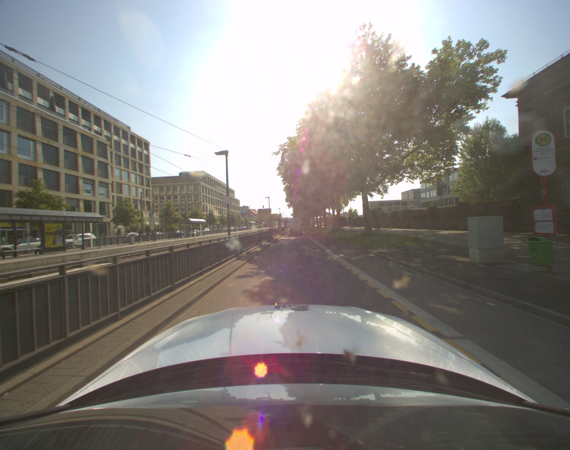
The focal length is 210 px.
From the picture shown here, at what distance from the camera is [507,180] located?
90.6 feet

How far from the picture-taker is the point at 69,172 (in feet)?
112

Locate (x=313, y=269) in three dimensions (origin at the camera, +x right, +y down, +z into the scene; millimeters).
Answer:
(826, 1531, 7282)

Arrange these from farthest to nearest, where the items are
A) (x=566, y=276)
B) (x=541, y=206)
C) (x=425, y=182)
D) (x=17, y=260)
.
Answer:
(x=425, y=182), (x=17, y=260), (x=541, y=206), (x=566, y=276)

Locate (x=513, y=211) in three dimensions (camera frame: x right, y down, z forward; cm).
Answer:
(1592, -89, 1515)

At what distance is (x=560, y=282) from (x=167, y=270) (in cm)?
827

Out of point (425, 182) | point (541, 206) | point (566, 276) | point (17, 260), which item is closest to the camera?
point (566, 276)

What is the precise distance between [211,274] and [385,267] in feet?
18.6

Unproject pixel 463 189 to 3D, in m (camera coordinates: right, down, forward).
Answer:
(25.93, -5.07, 31.72)

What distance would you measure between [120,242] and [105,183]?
27915mm

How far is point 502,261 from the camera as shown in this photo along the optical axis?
6613 mm

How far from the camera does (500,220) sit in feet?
21.8

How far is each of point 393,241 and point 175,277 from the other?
12476 millimetres

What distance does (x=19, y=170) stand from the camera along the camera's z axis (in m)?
27.9

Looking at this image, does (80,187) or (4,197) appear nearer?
(4,197)

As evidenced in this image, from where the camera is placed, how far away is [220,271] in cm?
670

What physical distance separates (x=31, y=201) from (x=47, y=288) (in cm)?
2947

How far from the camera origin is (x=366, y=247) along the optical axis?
12.1 metres

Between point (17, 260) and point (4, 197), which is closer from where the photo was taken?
point (17, 260)

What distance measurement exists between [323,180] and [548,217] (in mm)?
25625

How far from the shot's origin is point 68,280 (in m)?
5.42

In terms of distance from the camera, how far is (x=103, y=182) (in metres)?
40.2
